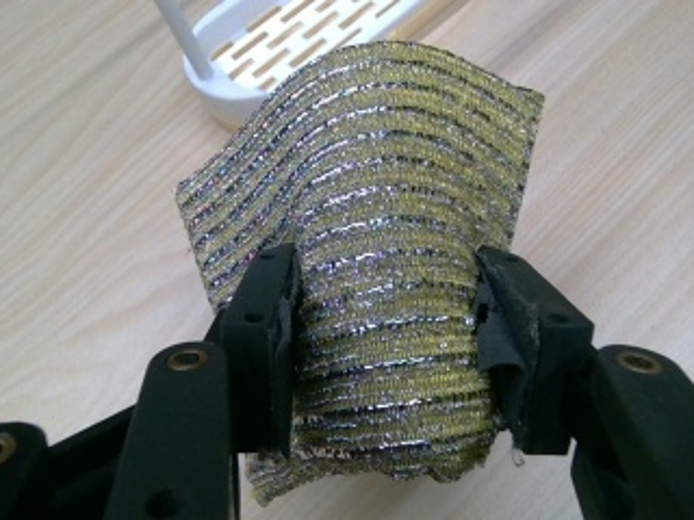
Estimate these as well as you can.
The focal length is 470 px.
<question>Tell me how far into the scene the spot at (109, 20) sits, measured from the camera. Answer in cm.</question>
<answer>About 27.4 cm.</answer>
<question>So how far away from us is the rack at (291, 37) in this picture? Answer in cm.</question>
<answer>About 22.8 cm.</answer>
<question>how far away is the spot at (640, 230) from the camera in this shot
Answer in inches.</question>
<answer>About 7.2 in.</answer>
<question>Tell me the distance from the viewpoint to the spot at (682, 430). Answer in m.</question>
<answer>About 0.057 m.</answer>
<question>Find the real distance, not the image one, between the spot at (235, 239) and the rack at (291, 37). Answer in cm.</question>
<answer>About 14.1 cm.</answer>
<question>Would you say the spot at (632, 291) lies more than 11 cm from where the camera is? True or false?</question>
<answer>True.</answer>
